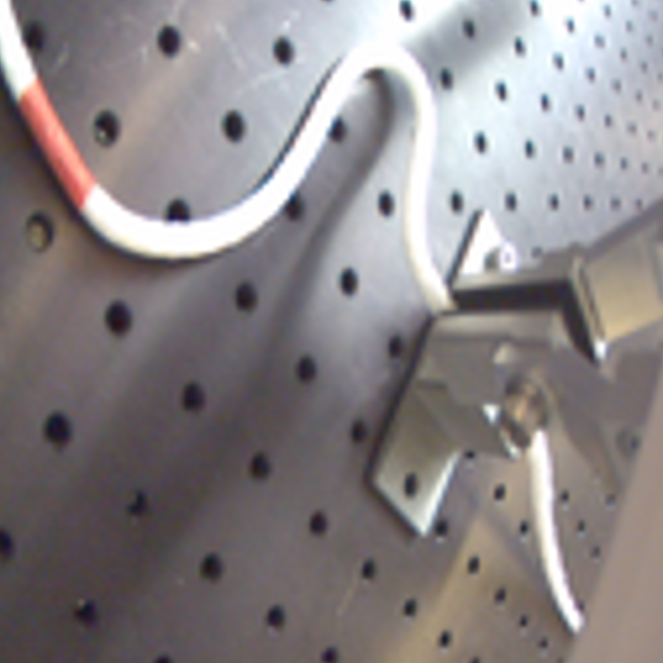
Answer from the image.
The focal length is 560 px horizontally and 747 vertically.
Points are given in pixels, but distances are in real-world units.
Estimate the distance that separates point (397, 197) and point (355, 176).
18 mm

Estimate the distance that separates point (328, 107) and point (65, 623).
125 mm

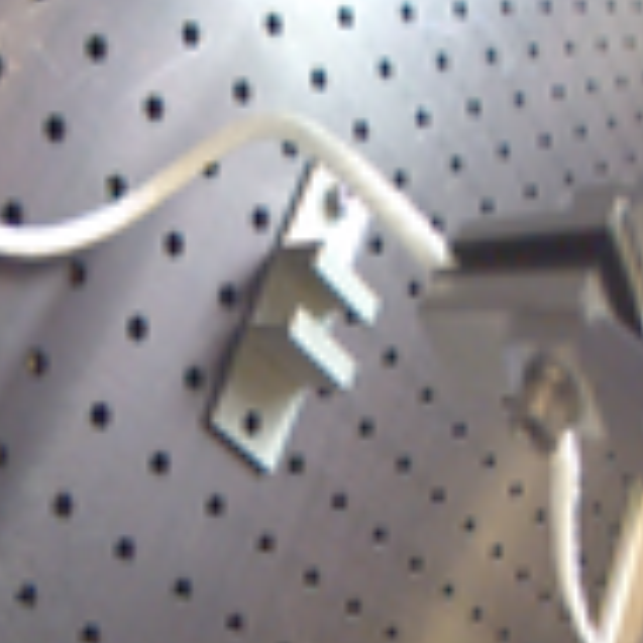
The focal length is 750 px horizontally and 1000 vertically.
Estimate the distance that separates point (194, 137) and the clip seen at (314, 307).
62 mm

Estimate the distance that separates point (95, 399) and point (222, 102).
89 mm

